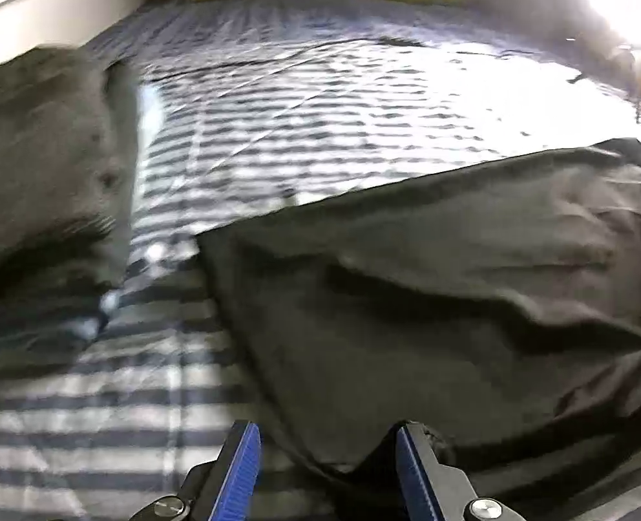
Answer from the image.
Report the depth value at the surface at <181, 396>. 6.9 in
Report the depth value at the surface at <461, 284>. 8.4 in
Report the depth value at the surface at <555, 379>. 6.8 in
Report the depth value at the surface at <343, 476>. 5.7 in
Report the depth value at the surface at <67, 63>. 9.6 in
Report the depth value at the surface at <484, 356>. 7.3 in
